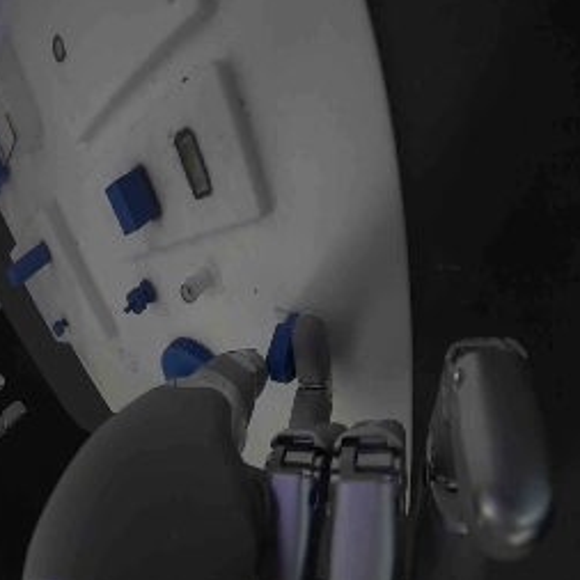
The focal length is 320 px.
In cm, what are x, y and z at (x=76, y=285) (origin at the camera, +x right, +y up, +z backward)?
(-17.3, 1.2, -22.3)

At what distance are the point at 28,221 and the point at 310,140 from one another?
288 millimetres

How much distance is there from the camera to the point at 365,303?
132 mm

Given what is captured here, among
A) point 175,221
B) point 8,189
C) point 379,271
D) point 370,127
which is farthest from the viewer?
point 8,189

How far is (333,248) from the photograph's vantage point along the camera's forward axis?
0.420 feet

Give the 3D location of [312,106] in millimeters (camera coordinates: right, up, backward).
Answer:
(9, 52, -107)

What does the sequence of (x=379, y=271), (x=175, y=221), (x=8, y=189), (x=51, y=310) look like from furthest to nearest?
1. (x=51, y=310)
2. (x=8, y=189)
3. (x=175, y=221)
4. (x=379, y=271)

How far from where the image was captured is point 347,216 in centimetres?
11.9

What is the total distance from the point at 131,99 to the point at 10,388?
4.832 feet

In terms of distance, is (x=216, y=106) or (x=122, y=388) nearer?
(x=216, y=106)

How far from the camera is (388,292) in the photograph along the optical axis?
12.4 centimetres

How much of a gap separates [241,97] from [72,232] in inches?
7.18

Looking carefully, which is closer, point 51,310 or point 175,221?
point 175,221

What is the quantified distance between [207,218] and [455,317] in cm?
11.0

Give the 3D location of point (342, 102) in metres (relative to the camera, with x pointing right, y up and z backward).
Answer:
(0.018, 0.051, -0.102)

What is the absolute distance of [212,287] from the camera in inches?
6.79

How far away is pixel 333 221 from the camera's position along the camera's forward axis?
0.123 m

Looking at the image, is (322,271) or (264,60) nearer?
(264,60)

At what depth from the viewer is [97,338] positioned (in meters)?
0.252

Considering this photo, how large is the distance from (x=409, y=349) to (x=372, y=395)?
0.103 feet

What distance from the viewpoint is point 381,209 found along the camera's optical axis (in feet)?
0.368

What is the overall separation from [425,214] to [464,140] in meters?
0.026

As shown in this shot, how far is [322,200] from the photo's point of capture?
122 mm
